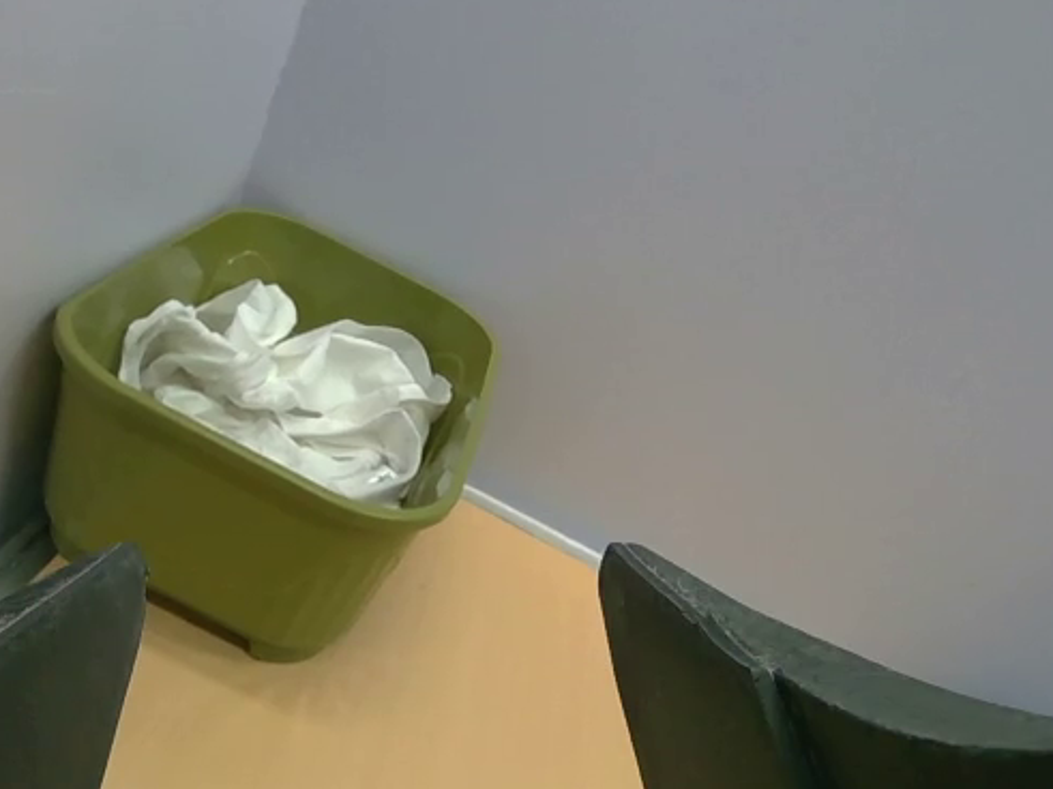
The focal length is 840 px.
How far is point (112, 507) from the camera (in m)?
0.533
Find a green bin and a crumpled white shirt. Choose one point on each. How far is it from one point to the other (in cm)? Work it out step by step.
Green bin: at (187, 517), depth: about 51.8 cm
Crumpled white shirt: at (286, 386), depth: about 68.6 cm
Gap across the image: about 10.4 cm
Depth gap = 68.6 - 51.8 = 16.8 cm
Total distance = sqrt(gap across the image^2 + depth gap^2) = sqrt(10.4^2 + 16.8^2) = 19.8 cm
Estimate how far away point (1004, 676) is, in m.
0.850
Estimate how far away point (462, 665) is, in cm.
66.2
